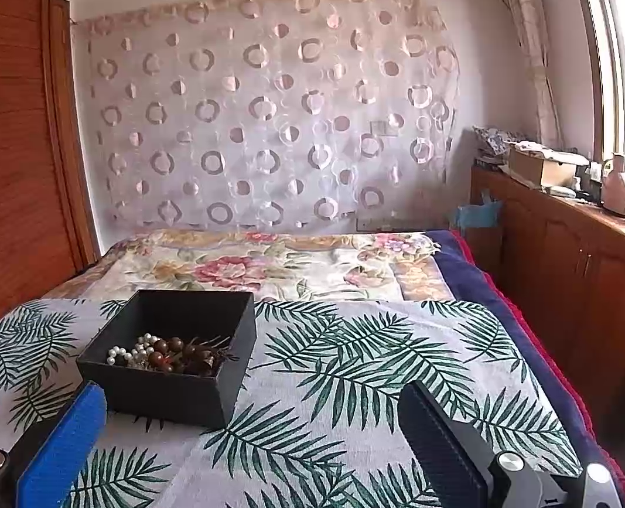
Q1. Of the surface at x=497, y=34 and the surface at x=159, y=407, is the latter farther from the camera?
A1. No.

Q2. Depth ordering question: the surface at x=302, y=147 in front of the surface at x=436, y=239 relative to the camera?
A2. No.

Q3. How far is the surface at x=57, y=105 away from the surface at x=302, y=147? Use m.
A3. 1.35

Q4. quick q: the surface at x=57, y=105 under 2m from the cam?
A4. Yes.

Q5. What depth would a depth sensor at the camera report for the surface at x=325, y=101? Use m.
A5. 1.96

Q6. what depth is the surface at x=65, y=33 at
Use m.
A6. 1.58

